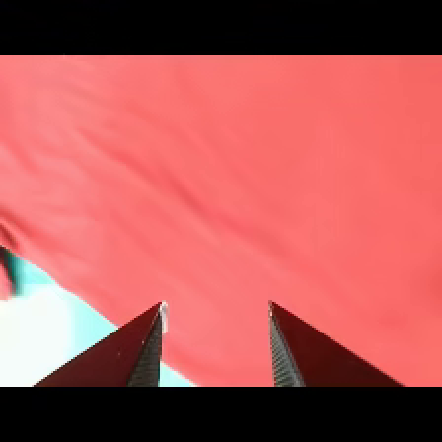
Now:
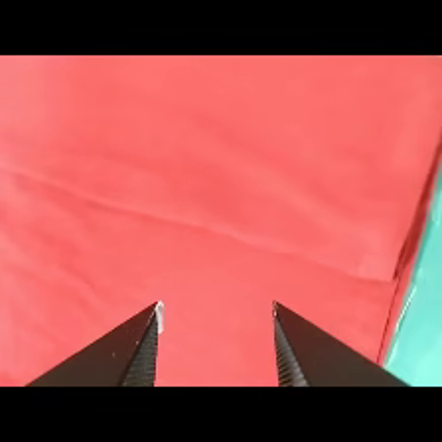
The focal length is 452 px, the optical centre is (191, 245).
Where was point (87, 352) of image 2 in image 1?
on the gripper
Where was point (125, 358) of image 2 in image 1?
on the gripper
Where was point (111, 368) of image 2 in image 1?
on the gripper
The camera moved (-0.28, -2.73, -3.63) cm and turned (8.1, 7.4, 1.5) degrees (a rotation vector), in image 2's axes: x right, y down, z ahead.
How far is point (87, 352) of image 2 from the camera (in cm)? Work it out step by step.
Match in image 1: it moves with the camera, so can't triangulate
Depth: about 12.4 cm
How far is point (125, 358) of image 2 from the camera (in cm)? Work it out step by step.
Match in image 1: it moves with the camera, so can't triangulate
Depth: about 12.3 cm
